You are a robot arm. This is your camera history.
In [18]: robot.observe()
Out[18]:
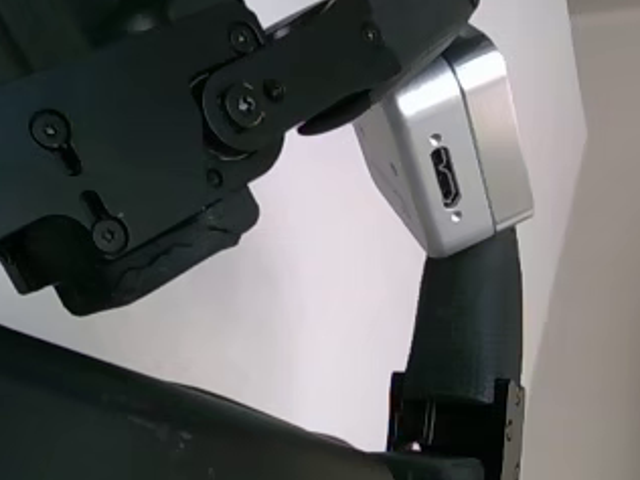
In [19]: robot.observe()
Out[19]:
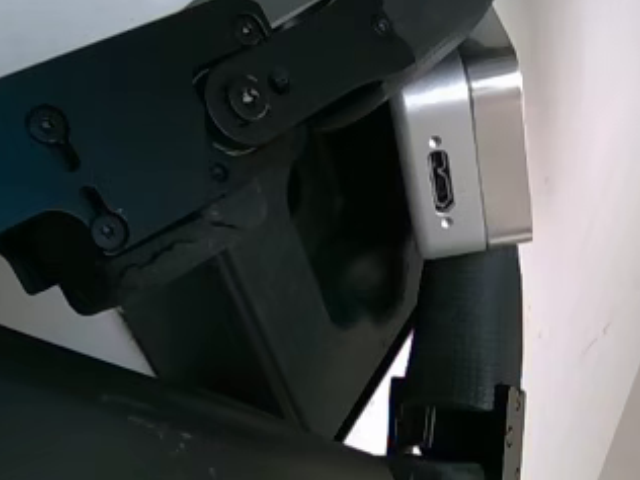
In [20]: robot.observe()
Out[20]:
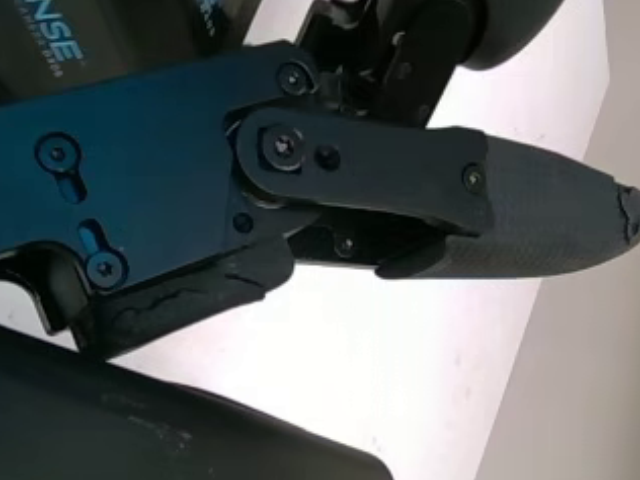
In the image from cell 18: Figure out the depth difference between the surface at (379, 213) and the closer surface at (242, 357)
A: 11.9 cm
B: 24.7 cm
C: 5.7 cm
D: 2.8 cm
A
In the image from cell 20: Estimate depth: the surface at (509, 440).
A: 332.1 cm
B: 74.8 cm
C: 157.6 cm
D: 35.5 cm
B
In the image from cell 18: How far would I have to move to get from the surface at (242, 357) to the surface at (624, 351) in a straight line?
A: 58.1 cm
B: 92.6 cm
A
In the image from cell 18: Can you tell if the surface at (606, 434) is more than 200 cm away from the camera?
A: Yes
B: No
B
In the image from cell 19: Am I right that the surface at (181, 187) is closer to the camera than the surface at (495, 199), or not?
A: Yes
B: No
A
